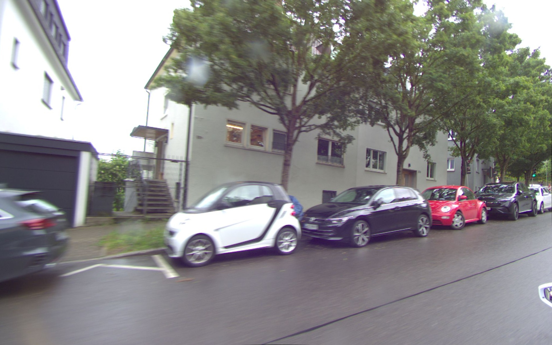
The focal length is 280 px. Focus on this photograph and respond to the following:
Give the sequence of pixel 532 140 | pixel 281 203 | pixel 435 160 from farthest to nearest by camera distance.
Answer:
pixel 532 140, pixel 435 160, pixel 281 203

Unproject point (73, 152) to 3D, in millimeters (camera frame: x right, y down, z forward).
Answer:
(-6538, -686, 9059)

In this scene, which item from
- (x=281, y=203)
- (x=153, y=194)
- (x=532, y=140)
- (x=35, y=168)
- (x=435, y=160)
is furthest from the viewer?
(x=532, y=140)

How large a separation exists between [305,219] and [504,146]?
66.9ft

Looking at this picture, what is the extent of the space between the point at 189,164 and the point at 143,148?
33.8 feet

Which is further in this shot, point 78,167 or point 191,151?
point 191,151

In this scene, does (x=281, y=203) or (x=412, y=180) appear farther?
(x=412, y=180)

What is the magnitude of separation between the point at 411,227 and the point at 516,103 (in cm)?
995

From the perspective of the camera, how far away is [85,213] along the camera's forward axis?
10.2 m

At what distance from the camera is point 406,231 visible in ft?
28.6

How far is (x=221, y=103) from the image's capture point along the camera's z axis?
7102mm

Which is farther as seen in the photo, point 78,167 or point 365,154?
point 365,154

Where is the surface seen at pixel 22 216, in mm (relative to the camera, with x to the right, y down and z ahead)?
(-3464, 553, 3840)

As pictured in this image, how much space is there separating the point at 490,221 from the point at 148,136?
1712 cm

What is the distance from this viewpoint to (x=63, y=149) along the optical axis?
8.97m

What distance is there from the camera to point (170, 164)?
13.2 m

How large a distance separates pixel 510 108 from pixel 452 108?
254 centimetres

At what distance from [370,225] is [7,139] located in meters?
10.5

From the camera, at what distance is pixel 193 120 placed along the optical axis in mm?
11069

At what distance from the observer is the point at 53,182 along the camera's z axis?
8.94 metres

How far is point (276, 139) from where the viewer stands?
46.2 ft

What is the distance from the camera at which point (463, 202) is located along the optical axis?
10.3 m

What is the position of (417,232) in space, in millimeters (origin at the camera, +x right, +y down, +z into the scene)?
(4016, 1588, 8133)
